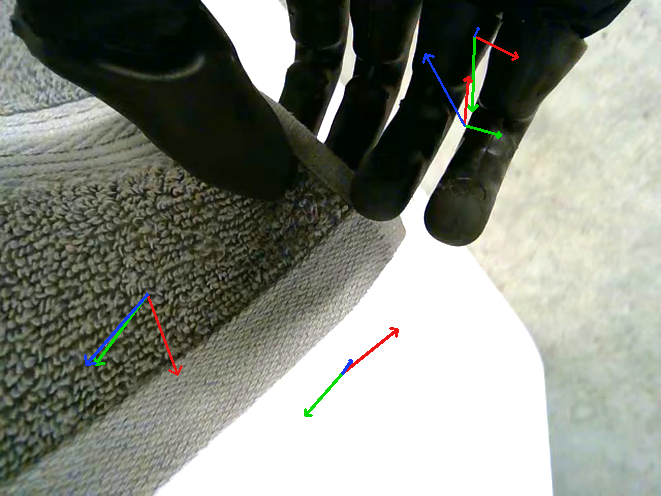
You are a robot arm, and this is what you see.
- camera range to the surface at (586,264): 50.8 cm
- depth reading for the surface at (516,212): 52.7 cm
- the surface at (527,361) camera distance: 49.6 cm
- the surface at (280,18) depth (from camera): 55.0 cm
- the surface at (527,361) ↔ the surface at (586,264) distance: 14.4 cm
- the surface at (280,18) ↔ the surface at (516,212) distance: 40.9 cm
